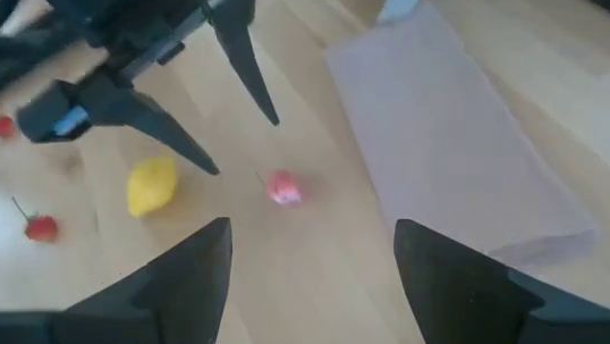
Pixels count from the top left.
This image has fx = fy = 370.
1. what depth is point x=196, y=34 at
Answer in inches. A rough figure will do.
18 inches.
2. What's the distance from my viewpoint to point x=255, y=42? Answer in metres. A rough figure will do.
0.41 metres.
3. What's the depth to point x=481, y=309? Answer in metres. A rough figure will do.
0.07 metres.
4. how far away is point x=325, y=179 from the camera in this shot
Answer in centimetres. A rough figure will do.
32 centimetres.
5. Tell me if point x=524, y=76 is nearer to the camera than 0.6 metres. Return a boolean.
True
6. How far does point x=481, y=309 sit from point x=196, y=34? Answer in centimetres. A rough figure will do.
45 centimetres.
